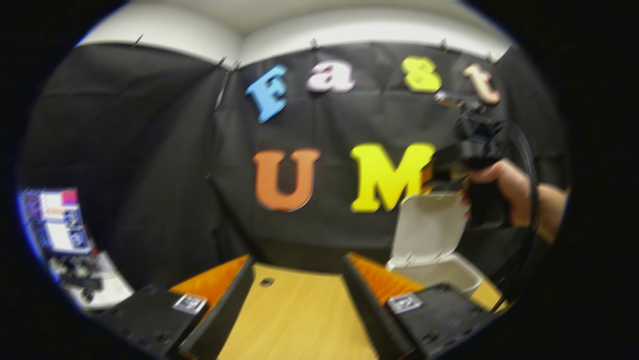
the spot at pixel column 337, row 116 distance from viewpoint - 746 millimetres
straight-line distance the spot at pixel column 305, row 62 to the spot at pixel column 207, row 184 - 864 millimetres
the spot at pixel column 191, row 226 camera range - 684 millimetres
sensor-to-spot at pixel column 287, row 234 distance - 786 millimetres
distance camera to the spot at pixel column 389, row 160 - 711 millimetres
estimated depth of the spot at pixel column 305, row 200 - 780 millimetres
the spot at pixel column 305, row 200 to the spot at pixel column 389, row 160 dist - 400 millimetres
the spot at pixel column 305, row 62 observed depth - 764 millimetres
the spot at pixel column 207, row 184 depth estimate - 797 millimetres
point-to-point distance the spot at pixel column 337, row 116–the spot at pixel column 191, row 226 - 879 millimetres
